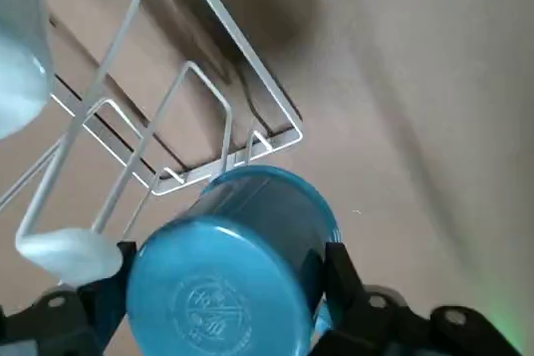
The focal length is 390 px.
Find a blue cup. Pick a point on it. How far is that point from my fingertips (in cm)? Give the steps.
Where the fingertips would meet: pixel (232, 253), depth ~ 15.6 cm
Blue cup: pixel (225, 287), depth ~ 11.9 cm
Ahead = object depth - fingertip depth = 11.9 - 15.6 = -3.7 cm
Right of the fingertips ~ 0.0 cm
Down from the fingertips ~ -0.1 cm
Straight-line distance = sqrt(ahead**2 + right**2 + down**2) = sqrt((-3.7)**2 + 0.0**2 + (-0.1)**2) = 3.7 cm
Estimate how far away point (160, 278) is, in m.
0.12
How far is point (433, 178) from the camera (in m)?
0.29
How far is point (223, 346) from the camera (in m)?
0.12
